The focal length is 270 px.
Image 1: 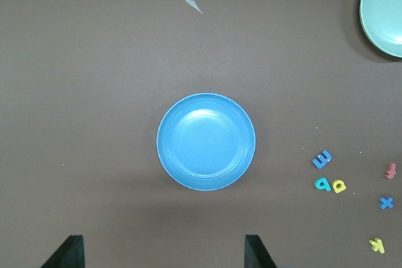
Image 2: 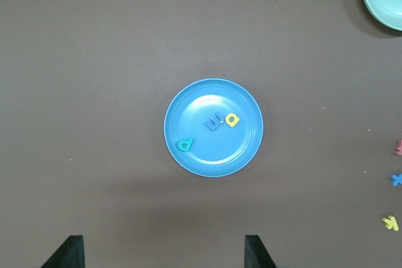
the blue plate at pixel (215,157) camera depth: 564 millimetres
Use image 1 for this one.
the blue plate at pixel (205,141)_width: 197 millimetres
